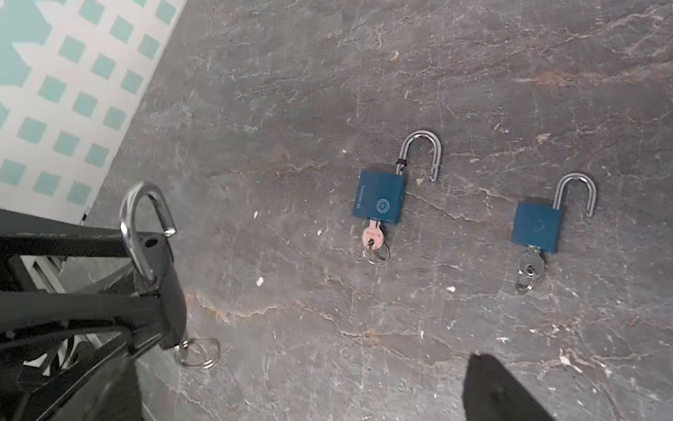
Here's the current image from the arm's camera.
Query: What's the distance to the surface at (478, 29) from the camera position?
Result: 13.9 inches
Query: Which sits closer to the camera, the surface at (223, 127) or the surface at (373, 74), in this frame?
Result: The surface at (373, 74)
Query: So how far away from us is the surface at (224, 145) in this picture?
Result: 19.2 inches
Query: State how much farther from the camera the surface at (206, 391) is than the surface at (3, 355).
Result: 10.1 inches
